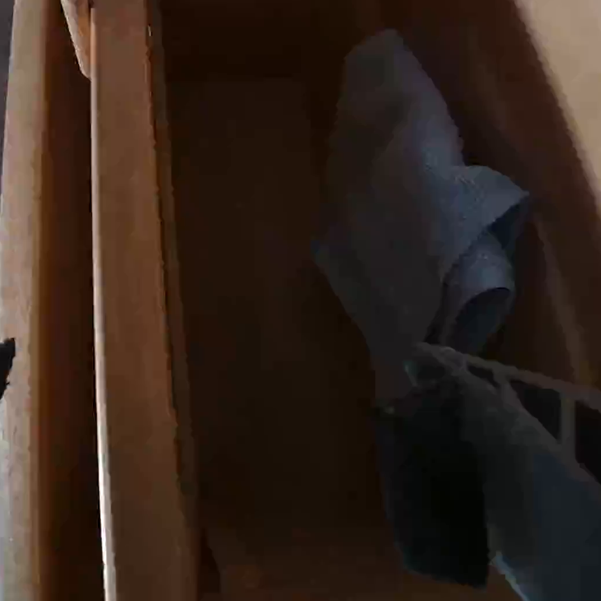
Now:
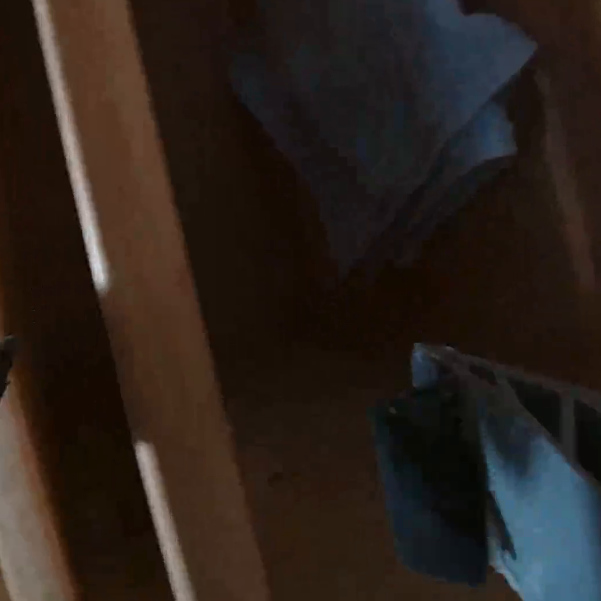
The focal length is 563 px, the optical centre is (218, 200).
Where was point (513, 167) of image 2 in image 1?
[518, 308]
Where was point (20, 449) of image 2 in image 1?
[30, 446]
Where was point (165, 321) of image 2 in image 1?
[137, 333]
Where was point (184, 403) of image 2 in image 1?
[140, 395]
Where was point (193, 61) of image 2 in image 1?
[279, 229]
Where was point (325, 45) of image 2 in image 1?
[368, 203]
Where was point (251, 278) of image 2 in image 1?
[318, 437]
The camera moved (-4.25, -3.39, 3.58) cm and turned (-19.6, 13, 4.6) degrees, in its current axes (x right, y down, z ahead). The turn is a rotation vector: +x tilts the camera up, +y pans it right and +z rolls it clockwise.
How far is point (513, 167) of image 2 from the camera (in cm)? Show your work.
Same point in image 1: (518, 308)
Lens distortion: too large to triangulate
Estimated depth ≈ 22.1 cm
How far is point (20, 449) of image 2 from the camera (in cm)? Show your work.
Same point in image 1: (30, 446)
Lens distortion: too large to triangulate
Estimated depth ≈ 12.3 cm
